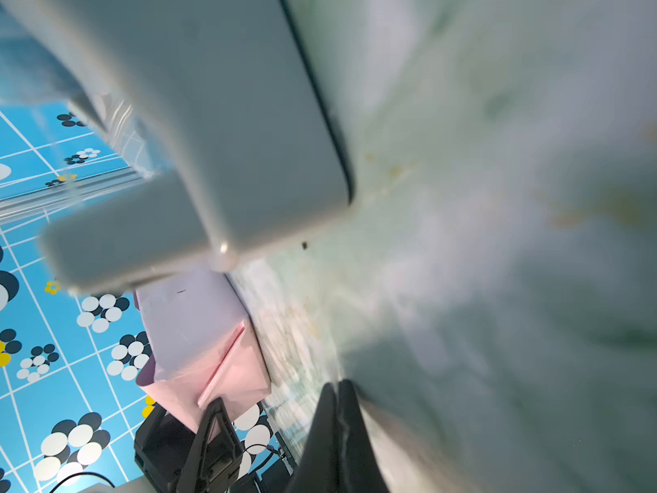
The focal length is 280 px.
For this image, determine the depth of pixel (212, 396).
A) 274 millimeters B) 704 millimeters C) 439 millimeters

A) 274 millimeters

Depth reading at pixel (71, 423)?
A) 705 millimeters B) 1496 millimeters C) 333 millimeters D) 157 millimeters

A) 705 millimeters

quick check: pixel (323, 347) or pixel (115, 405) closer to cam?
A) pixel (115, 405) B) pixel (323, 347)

B) pixel (323, 347)

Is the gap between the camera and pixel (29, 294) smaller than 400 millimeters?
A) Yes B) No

B) No

